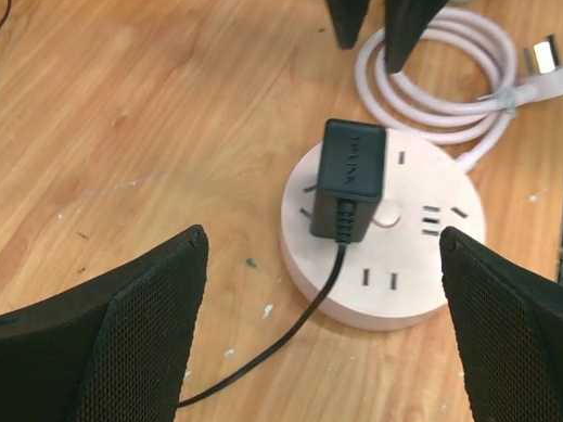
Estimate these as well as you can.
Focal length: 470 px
- Cropping in from just one edge, from which edge, bottom or top, would the black TP-LINK plug @ (352, 163) survive longer than the round white socket @ (387, 296)?
- Bottom.
- If you ran np.fliplr on the photo, which side would the round white socket @ (387, 296) appear on, right or left?
- Left.
- To drag a selection box from the center of the round white socket @ (387, 296) to the center of the black TP-LINK plug @ (352, 163) in top-origin pixel coordinates, would the y displacement be negative or positive?
- Negative.
- The round white socket @ (387, 296) would vanish from the frame earliest under a pan in which direction, left or right?
- Left.
